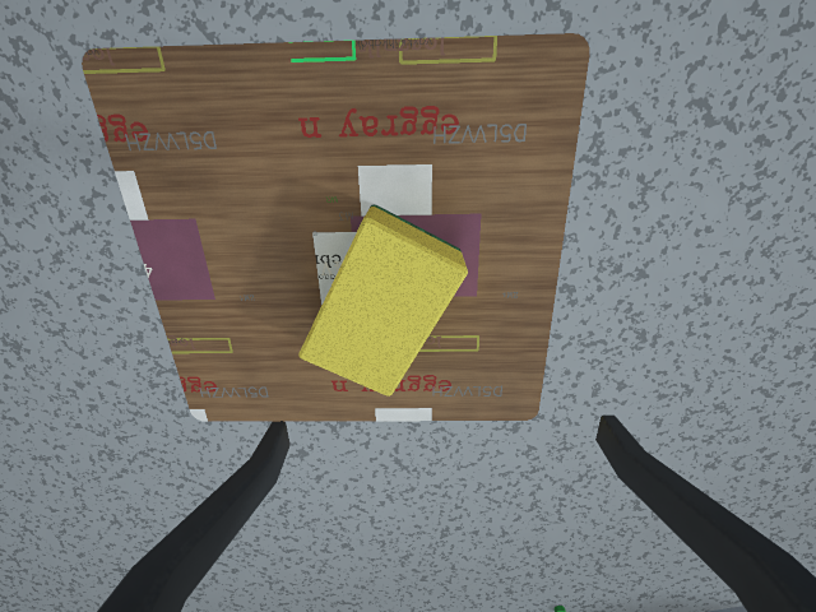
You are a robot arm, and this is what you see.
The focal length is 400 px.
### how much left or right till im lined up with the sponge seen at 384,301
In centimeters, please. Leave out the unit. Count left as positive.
2.5

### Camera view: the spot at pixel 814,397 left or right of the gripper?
right

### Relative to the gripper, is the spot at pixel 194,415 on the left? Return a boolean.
true

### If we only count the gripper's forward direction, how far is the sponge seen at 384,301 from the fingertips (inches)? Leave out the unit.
3.7

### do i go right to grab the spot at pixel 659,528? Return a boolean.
true

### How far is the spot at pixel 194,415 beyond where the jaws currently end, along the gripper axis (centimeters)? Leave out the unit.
13.7

